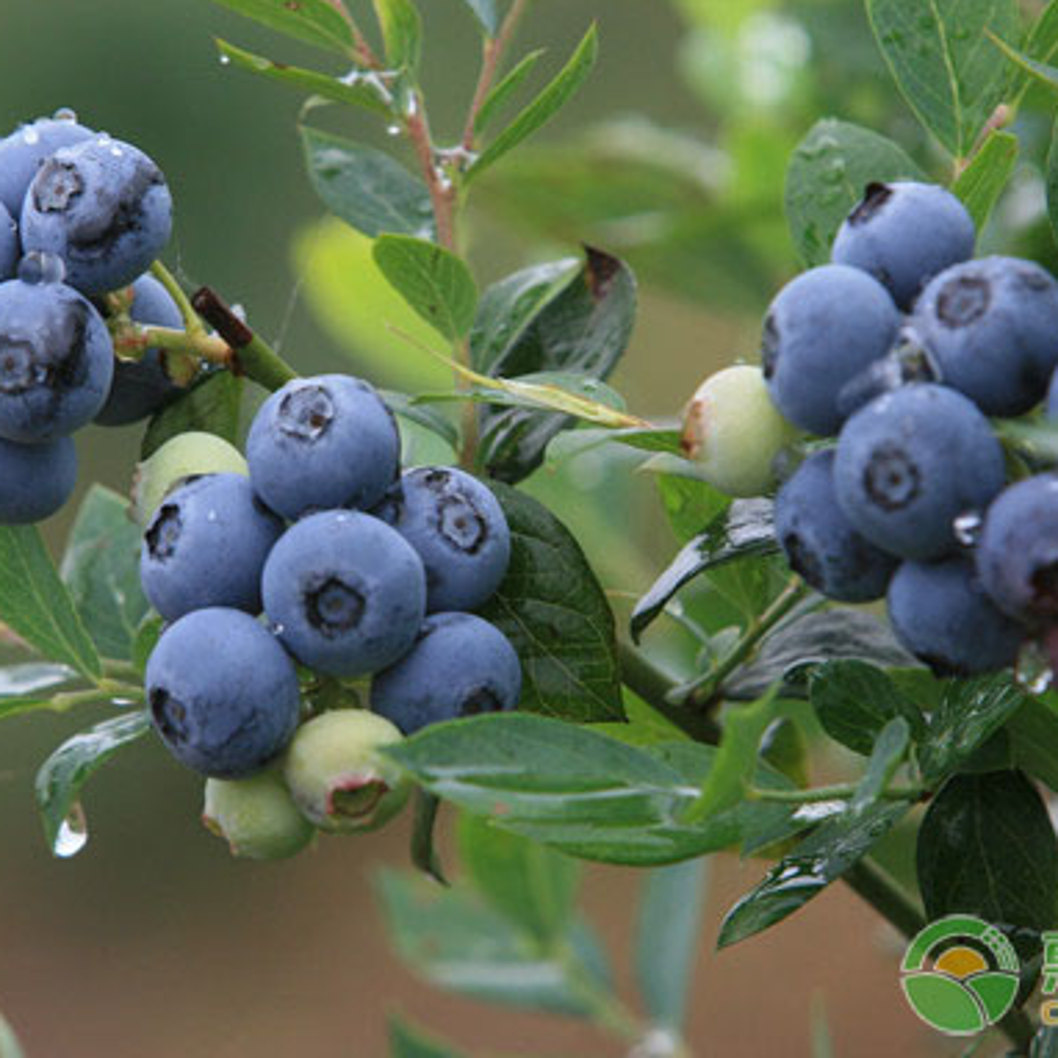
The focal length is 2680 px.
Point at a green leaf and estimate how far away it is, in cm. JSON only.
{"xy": [585, 790], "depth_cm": 25.3}
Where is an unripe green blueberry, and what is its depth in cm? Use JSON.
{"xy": [735, 430], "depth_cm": 26.2}
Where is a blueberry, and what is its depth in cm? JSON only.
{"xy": [915, 469], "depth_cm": 23.3}
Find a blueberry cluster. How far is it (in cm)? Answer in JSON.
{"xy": [945, 455], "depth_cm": 23.3}
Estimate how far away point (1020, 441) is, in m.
0.237
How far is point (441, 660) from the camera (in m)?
0.270
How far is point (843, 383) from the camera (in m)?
0.245
